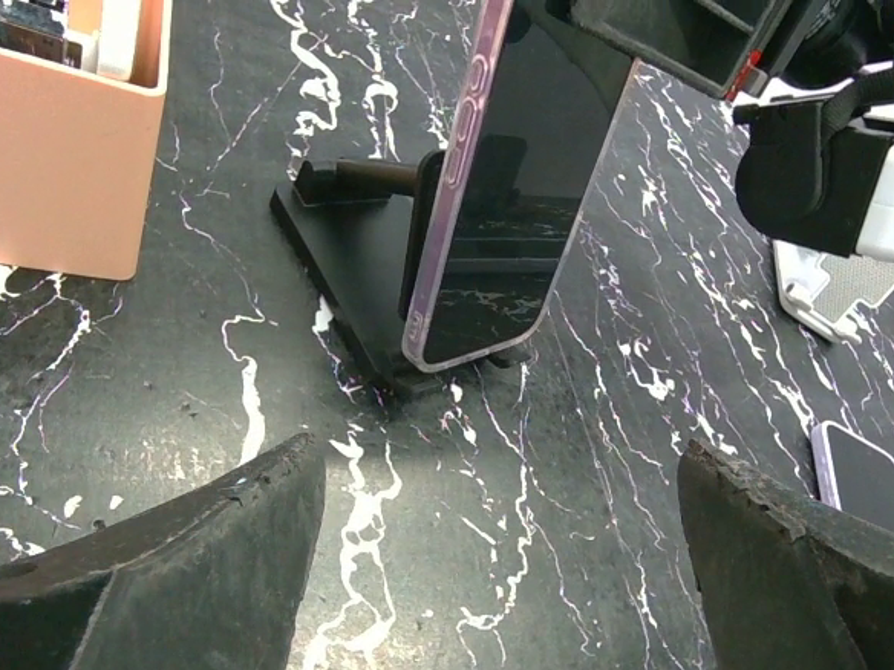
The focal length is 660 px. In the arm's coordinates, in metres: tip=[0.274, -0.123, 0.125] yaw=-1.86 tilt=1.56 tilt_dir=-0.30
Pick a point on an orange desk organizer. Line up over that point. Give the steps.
Orange desk organizer: at (14, 138)
Going straight down, the gripper lands at: (336, 606)
Offset right in the picture: about -0.136 m
Offset up in the picture: about 0.094 m
Picture right, in the arm's axes = (cos(yaw), sin(yaw)) = (cos(-1.86), sin(-1.86)) = (-0.285, -0.958)
Picture up, in the arm's axes = (-sin(yaw), cos(yaw)) = (0.958, -0.285)
Move = offset right * picture right + offset up * picture up = -0.136 * (-0.285, -0.958) + 0.094 * (0.958, -0.285) = (0.129, 0.103) m
New position = tip + move = (0.274, -0.123) + (0.129, 0.103) = (0.403, -0.020) m
Length of the move = sqrt(0.129^2 + 0.103^2) = 0.165 m
Lined up to begin with (within 0.02 m)? 0.165 >= 0.02, so no
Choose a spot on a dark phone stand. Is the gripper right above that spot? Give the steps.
Dark phone stand: at (352, 210)
Going straight down, the gripper lands at: (336, 606)
Offset right in the picture: about -0.027 m, after correcting for the viewing angle (in raw pixels, the point is right of the landing spot)
Offset up in the picture: about 0.187 m
Picture right, in the arm's axes = (cos(yaw), sin(yaw)) = (cos(-1.86), sin(-1.86)) = (-0.285, -0.958)
Picture up, in the arm's axes = (-sin(yaw), cos(yaw)) = (0.958, -0.285)
Move = offset right * picture right + offset up * picture up = -0.027 * (-0.285, -0.958) + 0.187 * (0.958, -0.285) = (0.187, -0.027) m
New position = tip + move = (0.274, -0.123) + (0.187, -0.027) = (0.461, -0.150) m
Length of the move = sqrt(0.187^2 + (-0.027)^2) = 0.189 m
Lined up (within 0.02 m)? 0.189 >= 0.02, so no
